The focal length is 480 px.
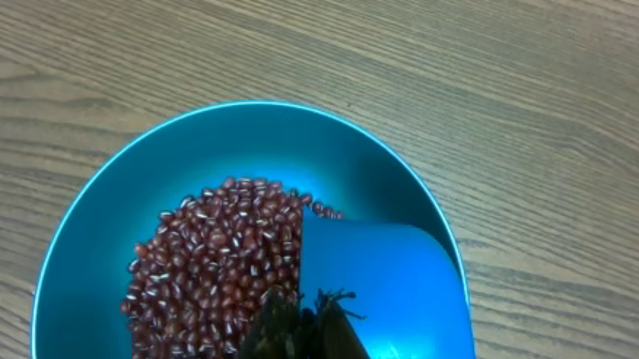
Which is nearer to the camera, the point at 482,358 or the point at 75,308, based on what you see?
the point at 75,308

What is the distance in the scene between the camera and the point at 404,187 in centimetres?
20.6

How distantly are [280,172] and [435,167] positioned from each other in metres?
0.11

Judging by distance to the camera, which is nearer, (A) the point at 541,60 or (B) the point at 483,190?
(B) the point at 483,190

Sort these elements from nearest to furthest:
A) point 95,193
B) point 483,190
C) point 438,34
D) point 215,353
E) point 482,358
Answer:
point 95,193, point 215,353, point 482,358, point 483,190, point 438,34

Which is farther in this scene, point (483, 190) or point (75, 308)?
point (483, 190)

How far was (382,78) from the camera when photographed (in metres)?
0.32

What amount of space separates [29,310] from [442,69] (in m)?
0.30

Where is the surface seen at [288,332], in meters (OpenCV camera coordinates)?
(-0.005, 0.024, 0.077)

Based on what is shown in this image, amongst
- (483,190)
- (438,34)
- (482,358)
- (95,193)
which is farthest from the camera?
(438,34)

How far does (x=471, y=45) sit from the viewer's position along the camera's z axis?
33.0cm

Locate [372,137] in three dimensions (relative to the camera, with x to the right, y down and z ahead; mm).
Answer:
(22, -18, 198)

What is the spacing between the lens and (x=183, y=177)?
0.23m

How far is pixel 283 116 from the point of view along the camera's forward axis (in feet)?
0.68

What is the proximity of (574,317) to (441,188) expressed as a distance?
11.0cm

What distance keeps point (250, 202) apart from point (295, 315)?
0.16 m

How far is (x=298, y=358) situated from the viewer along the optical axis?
72 mm

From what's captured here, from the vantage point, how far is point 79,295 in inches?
7.89

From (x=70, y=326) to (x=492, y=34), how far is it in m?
0.31

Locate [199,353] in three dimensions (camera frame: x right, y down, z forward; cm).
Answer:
(-5.5, 8.0, 22.2)

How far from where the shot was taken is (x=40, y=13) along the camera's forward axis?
0.31 metres

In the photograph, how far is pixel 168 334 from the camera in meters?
0.22

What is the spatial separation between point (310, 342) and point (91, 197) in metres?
0.15
